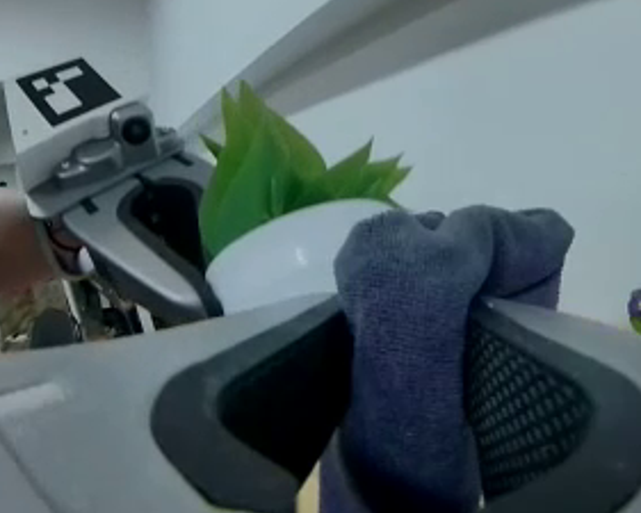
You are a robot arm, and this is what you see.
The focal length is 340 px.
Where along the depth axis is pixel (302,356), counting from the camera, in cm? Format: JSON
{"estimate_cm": 9.3}
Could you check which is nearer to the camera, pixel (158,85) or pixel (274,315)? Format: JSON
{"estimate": "pixel (274,315)"}
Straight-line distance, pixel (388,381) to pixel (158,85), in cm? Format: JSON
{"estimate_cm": 258.6}
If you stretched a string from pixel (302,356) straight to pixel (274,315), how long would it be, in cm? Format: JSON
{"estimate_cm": 1.5}
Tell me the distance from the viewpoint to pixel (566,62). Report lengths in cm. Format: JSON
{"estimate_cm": 37.6}
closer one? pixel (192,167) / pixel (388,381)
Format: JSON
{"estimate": "pixel (388,381)"}
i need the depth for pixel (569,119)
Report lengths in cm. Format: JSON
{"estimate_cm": 41.5}
